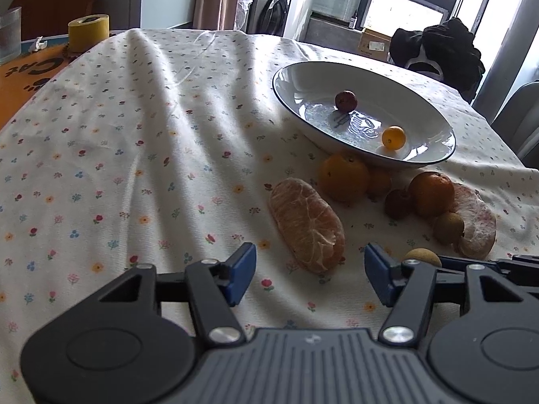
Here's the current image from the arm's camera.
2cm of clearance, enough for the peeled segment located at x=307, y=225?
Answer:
no
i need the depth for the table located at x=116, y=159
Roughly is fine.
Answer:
~20cm
